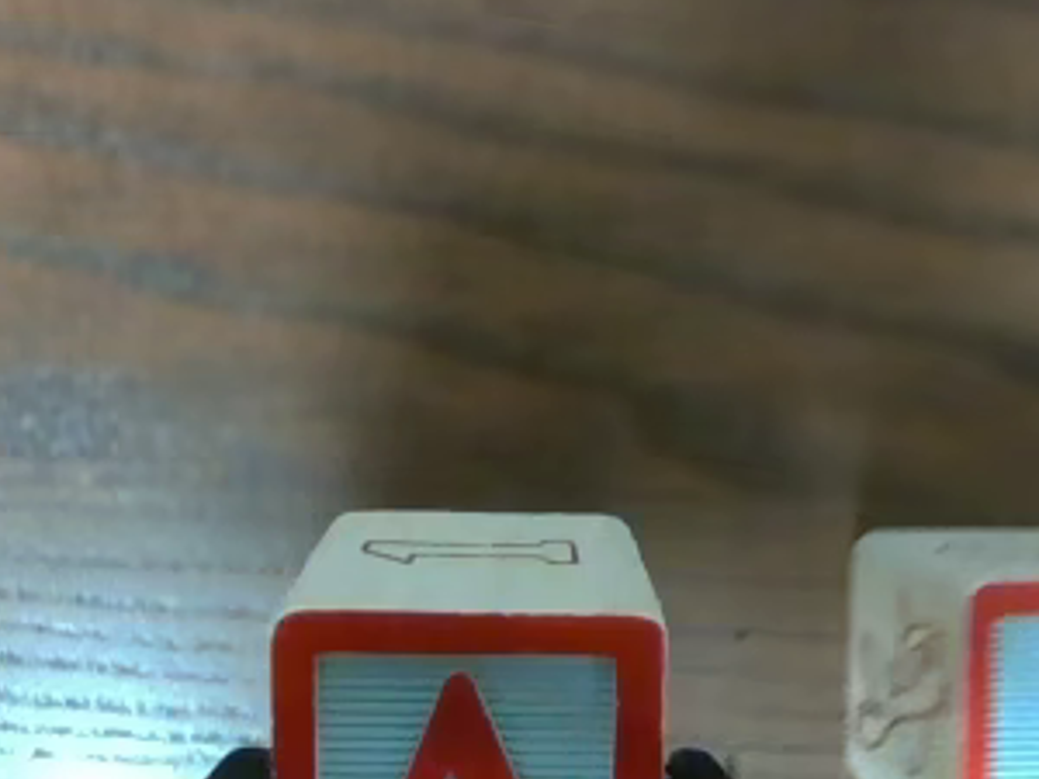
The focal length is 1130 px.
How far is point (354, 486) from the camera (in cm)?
13.6
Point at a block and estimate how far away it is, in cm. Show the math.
Location: (469, 638)
Edges: (275, 742), (663, 742)
Size in pixels = 663 − 275 = 388 px
Real size ≈ 2.9 cm
Distance = focal length × real size / size in pixels = 1130 × 2.9 / 388 = 8.4 cm
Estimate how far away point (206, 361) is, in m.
0.13
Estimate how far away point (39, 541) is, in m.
0.14
